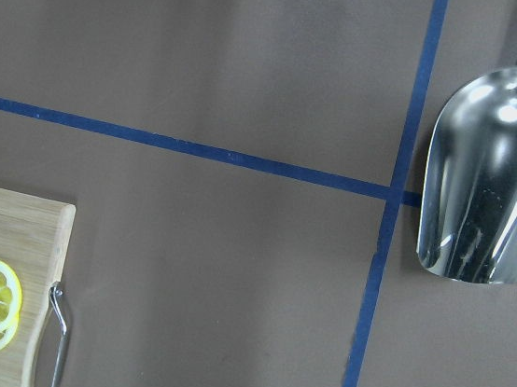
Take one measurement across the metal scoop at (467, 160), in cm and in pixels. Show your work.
Actual span ≈ 13.2 cm
Endpoints: (467, 84), (467, 281)
Apparent span = 281 − 84 = 197 px
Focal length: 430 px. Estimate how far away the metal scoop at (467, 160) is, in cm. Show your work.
Distance = focal length × actual span ÷ apparent span = 430 × 13.2 ÷ 197 = 28.8 cm
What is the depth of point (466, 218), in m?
0.29
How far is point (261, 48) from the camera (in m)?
0.33
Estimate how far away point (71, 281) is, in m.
0.34
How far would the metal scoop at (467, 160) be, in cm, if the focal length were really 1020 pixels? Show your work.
Distance = focal length × actual span ÷ apparent span = 1020 × 13.2 ÷ 197 = 68.3 cm
